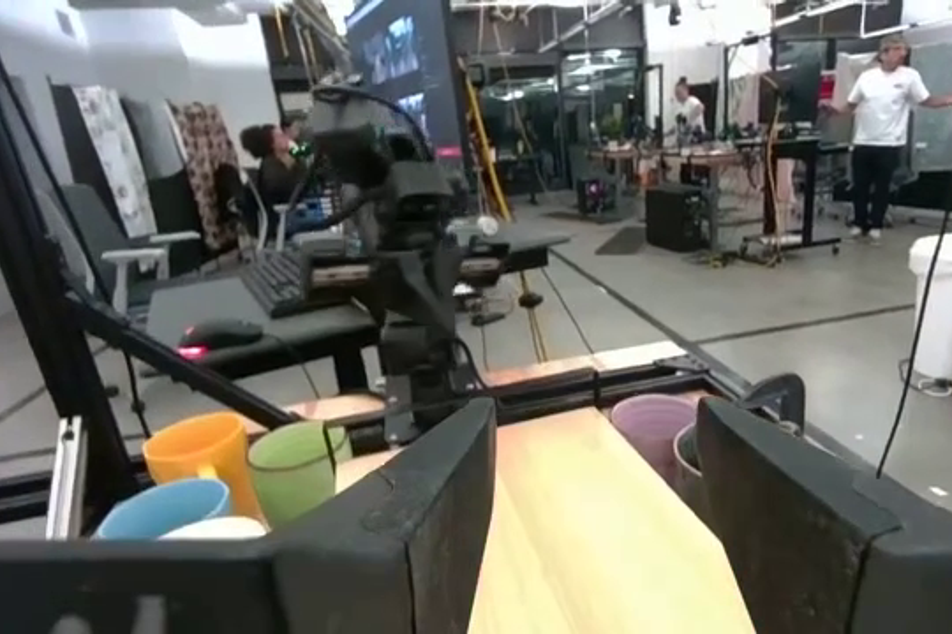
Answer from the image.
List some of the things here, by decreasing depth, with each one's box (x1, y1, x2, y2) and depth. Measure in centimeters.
- large black monitor: [758, 39, 827, 123]; 449.5 cm
- gray office chair: [37, 183, 201, 313]; 274.1 cm
- large black monitor: [346, 0, 467, 169]; 114.2 cm
- black computer mouse: [180, 319, 263, 350]; 90.1 cm
- orange mug: [143, 412, 263, 520]; 58.6 cm
- purple cup: [610, 394, 696, 484]; 53.3 cm
- green cup: [249, 421, 353, 528]; 48.2 cm
- blue cup: [95, 479, 231, 539]; 47.1 cm

